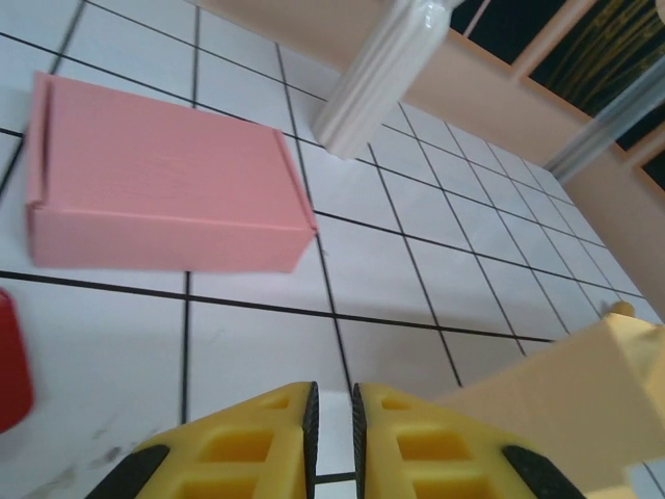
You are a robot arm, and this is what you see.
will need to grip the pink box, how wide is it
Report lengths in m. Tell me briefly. 0.154 m wide.
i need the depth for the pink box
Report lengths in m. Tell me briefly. It's 0.219 m away.
